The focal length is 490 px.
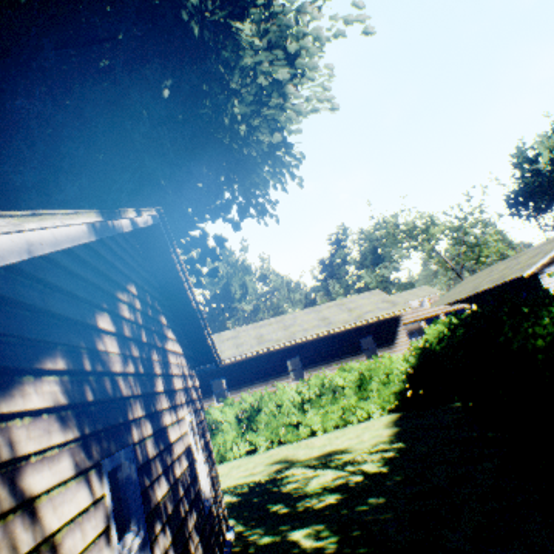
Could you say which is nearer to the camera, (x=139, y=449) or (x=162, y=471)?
(x=139, y=449)

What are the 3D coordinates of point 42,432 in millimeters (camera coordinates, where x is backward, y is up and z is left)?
(-3306, -982, 1529)

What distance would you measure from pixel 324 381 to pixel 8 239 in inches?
857

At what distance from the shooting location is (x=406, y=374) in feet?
76.8

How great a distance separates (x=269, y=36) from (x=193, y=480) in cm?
1396

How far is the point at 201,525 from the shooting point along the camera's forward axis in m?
8.33

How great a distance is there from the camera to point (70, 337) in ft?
13.7

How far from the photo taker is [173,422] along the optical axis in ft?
26.1

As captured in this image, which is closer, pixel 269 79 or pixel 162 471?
pixel 162 471

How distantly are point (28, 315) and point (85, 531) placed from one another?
1566 mm

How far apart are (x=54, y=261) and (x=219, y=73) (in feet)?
27.0

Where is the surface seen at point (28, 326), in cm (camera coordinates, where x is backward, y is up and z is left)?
(-339, -32, 172)

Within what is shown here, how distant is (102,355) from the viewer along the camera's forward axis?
4.98 meters

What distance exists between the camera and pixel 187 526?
725cm

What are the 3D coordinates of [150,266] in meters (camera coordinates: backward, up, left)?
(-8.98, 0.24, 2.34)

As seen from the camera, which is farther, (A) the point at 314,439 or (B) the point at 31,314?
(A) the point at 314,439

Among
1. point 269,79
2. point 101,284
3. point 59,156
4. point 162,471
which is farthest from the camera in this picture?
point 269,79

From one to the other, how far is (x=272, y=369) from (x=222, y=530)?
895 inches

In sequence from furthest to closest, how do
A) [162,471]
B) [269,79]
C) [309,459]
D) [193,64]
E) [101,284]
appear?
[309,459], [269,79], [193,64], [162,471], [101,284]

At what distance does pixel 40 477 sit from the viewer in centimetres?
317

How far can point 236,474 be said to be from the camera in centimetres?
1894

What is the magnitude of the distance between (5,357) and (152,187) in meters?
14.4

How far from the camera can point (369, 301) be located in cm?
3678
